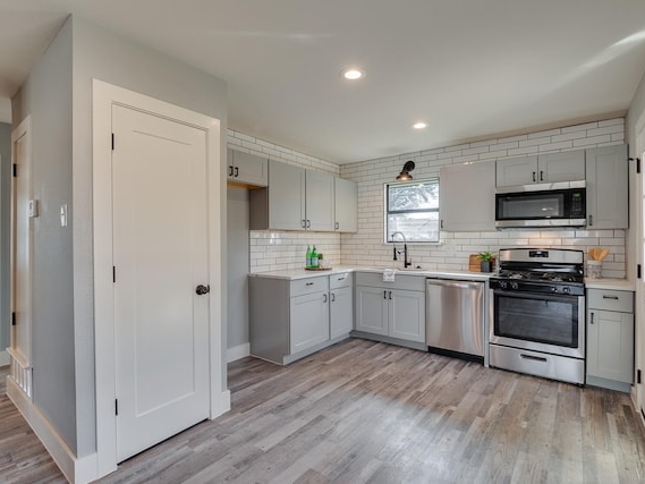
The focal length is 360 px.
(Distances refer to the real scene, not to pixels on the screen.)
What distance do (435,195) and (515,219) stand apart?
1167mm

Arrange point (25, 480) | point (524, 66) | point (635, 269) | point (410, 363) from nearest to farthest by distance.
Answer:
point (25, 480)
point (524, 66)
point (635, 269)
point (410, 363)

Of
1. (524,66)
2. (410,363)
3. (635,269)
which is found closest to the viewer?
(524,66)

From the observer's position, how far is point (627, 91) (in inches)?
110

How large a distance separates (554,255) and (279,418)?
122 inches

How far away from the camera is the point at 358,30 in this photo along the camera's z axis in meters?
2.01

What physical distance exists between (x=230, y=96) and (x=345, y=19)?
1.34 meters

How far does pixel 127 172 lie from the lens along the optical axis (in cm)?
206

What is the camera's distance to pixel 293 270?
4.35 meters

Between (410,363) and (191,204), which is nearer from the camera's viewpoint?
(191,204)

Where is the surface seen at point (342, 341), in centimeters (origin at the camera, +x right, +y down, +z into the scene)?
(25, 125, 447)

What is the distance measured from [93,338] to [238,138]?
102 inches

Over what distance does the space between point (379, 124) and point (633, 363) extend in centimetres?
299

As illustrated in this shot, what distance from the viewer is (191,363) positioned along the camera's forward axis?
2.41m

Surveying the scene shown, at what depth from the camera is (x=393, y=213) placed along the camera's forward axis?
502 cm

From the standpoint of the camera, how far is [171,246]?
7.50 ft

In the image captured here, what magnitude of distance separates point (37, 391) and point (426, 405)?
2755mm

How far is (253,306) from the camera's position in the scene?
3.95m

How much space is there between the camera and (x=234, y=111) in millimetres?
3282

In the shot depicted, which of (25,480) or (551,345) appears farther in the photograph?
(551,345)

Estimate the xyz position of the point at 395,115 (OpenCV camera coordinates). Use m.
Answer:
(0.68, -1.19, 3.33)

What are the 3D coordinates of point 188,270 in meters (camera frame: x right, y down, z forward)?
(-0.90, 0.19, 2.38)
